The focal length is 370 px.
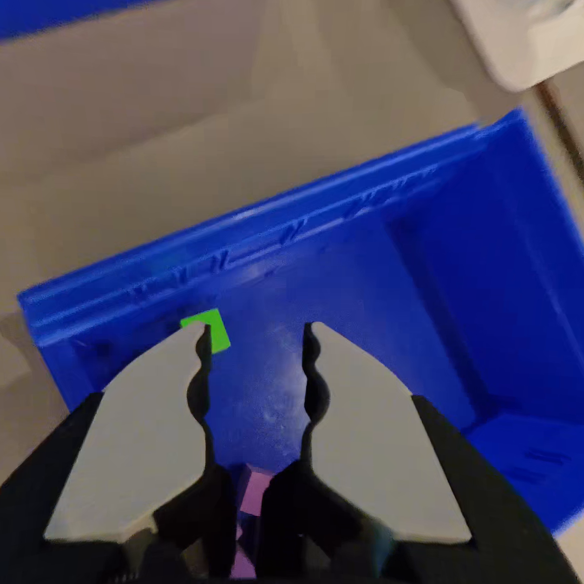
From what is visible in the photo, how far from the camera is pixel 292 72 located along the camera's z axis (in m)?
0.331

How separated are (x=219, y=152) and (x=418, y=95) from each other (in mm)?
189

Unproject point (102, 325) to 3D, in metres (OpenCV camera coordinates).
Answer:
(-0.105, 0.020, 0.196)

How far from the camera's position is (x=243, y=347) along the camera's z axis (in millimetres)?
260

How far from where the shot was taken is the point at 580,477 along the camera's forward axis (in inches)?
8.49

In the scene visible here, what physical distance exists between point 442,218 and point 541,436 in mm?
171

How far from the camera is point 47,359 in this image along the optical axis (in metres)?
0.178

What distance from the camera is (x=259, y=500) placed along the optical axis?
213 mm

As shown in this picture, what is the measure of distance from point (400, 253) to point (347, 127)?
0.366 ft

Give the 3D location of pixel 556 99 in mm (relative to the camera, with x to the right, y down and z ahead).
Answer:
(251, -177, 423)

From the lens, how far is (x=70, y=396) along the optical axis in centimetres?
17.6

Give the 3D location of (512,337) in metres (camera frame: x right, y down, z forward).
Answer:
(0.159, 0.037, 0.287)

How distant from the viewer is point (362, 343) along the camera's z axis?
29.2 cm

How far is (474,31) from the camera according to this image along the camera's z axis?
0.401 meters

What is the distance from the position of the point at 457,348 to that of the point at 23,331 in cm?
32.0

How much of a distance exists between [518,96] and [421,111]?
112 mm

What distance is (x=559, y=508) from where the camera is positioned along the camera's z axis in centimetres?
19.9
